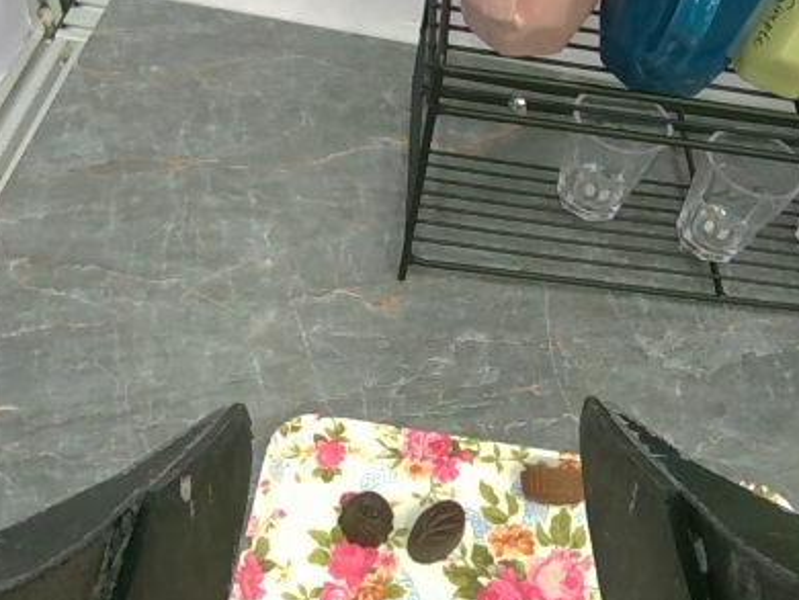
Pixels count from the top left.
How wide do my fingers need to spread to hold the dark chocolate at (367, 515)? -> Close to 0.027 metres.
What's the depth of the dark chocolate at (367, 515) in this frame? -> I'd say 0.413 metres.
